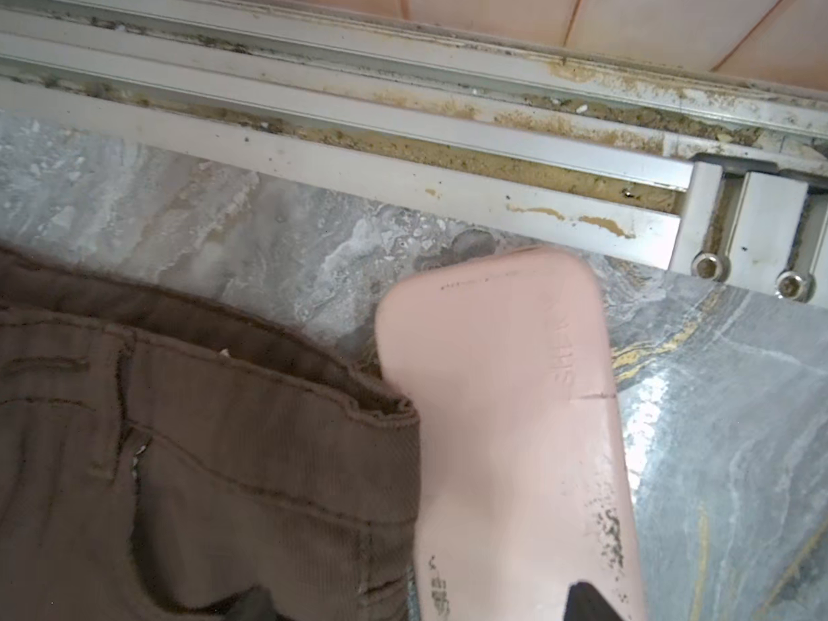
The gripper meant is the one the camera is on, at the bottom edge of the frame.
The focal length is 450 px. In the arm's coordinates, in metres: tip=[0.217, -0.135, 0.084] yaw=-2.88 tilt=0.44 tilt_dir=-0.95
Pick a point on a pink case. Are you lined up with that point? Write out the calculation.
Pink case: pixel (506, 411)
Where the gripper would land: (434, 523)
Error right in the image ~ 0.021 m
Error up in the image ~ 0.032 m
Image right, in the arm's axes = (cos(yaw), sin(yaw)) = (cos(-2.88), sin(-2.88)) = (-0.966, -0.259)
Image up, in the arm's axes = (-sin(yaw), cos(yaw)) = (0.259, -0.966)
Move = error right * image right + error up * image up = 0.021 * (-0.966, -0.259) + 0.032 * (0.259, -0.966) = (-0.012, -0.036) m
New position = tip + move = (0.217, -0.135) + (-0.012, -0.036) = (0.205, -0.171) m
Distance to move = sqrt((-0.012)**2 + (-0.036)**2) = 0.038 m
Lined up (within 0.02 m)? 0.038 >= 0.02, so no
